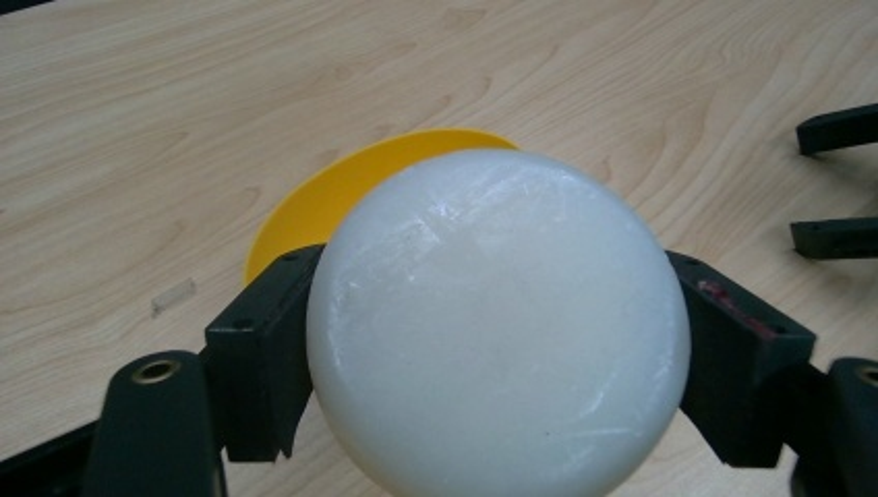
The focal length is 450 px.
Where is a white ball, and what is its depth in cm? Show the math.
Position in the image: (498, 326)
Edge pixels: (307, 323), (686, 323)
Apparent size = 686 − 307 = 379 px
Real size ≈ 6.3 cm
Depth = focal length × real size / apparent size = 450 × 6.3 / 379 = 7.5 cm
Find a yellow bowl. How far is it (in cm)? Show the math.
Position in the image: (301, 224)
Edge pixels: (256, 239), (474, 130)
Apparent size = √((474 − 256)² + (239 − 130)²) = 244 px
Real size ≈ 10.5 cm
Depth = focal length × real size / apparent size = 450 × 10.5 / 244 = 19.4 cm
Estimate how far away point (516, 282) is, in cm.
7.3
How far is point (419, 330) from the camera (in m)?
0.071
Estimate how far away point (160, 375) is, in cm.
6.5
